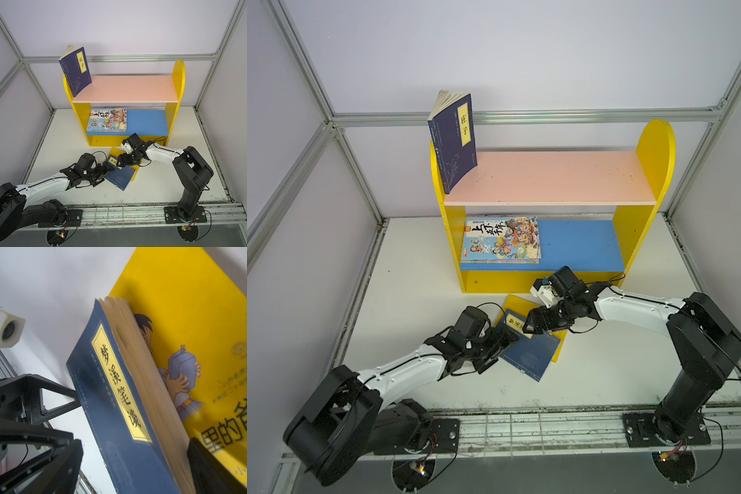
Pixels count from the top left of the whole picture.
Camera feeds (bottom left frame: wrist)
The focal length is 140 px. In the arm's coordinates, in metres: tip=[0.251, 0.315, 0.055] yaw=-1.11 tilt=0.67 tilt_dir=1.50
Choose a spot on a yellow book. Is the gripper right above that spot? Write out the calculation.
Yellow book: at (235, 336)
Going straight down, the gripper lands at: (137, 443)
Error right in the picture ≈ 0.051 m
Error up in the picture ≈ 0.069 m
Picture right, in the arm's axes = (cos(yaw), sin(yaw)) = (cos(-1.11), sin(-1.11)) = (0.445, -0.896)
Picture up, in the arm's axes = (-sin(yaw), cos(yaw)) = (0.896, 0.445)
Move = error right * picture right + error up * picture up = 0.051 * (0.445, -0.896) + 0.069 * (0.896, 0.445) = (0.085, -0.015) m
Goal = tip + move = (0.251, 0.315) + (0.085, -0.015) = (0.336, 0.300) m
Length of the move = sqrt(0.085^2 + (-0.015)^2) = 0.086 m
Lined up (within 0.02 m)? 0.086 >= 0.02, so no
